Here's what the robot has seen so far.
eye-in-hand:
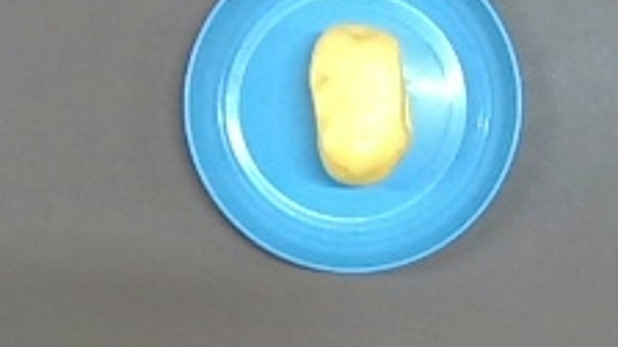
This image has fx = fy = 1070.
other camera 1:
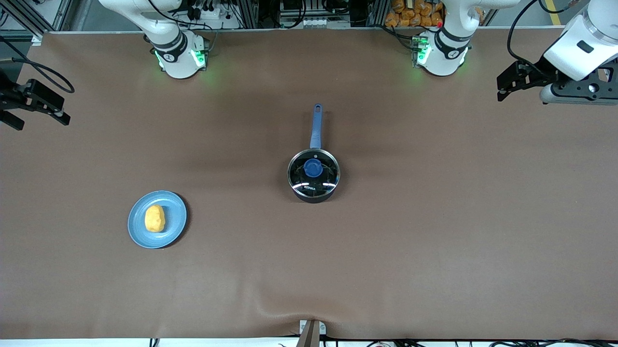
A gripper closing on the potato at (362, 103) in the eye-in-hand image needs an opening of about 2.1in.
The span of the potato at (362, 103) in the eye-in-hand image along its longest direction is 3.5in.
